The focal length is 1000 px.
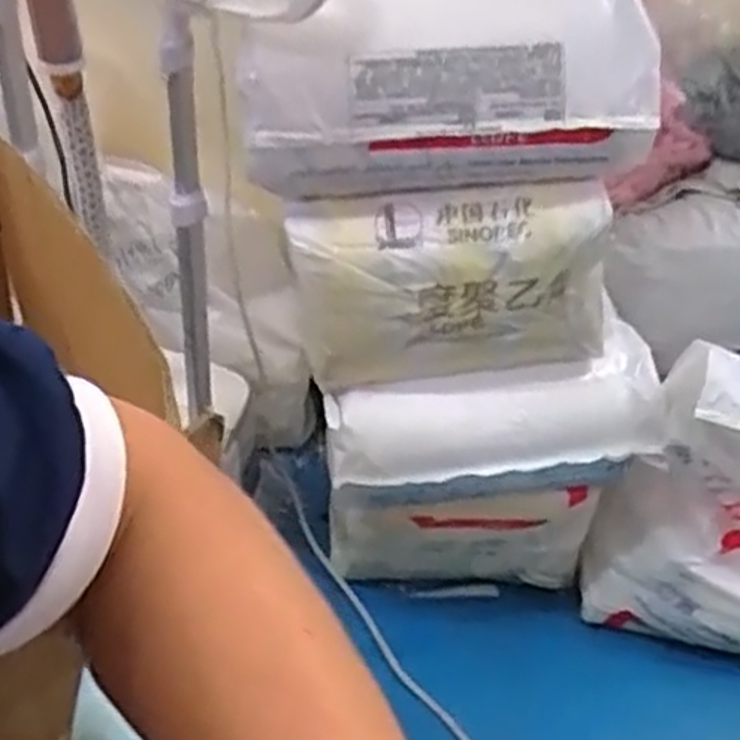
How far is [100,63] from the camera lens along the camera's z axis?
1.162 meters

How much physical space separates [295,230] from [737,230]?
0.529 m

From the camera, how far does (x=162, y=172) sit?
1.255 m

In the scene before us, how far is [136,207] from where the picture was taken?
4.280 feet

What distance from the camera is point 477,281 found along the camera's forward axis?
3.122 feet

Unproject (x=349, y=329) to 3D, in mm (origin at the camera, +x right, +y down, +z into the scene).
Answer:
(-20, -40, 982)

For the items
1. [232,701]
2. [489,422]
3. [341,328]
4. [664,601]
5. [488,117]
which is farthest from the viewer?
[664,601]

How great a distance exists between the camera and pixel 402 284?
95.1 centimetres

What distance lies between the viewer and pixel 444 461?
107.0 centimetres

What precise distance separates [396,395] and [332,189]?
242 millimetres

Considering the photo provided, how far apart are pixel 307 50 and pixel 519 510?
61.4cm

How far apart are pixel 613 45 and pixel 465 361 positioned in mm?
340

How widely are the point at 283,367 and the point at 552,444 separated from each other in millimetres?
439

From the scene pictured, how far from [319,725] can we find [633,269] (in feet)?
3.301

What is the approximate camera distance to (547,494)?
118.7cm

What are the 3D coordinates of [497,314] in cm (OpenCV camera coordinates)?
(12.7, -5.5, 99.2)

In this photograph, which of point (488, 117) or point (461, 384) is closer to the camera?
point (488, 117)

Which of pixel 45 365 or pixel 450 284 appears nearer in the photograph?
pixel 45 365

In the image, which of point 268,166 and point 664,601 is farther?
point 664,601

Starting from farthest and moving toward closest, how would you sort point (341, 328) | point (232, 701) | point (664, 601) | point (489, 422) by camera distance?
point (664, 601) → point (489, 422) → point (341, 328) → point (232, 701)

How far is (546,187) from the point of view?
949 millimetres

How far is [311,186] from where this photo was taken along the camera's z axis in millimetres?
913

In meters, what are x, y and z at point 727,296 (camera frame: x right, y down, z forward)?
(0.426, -0.087, 1.180)
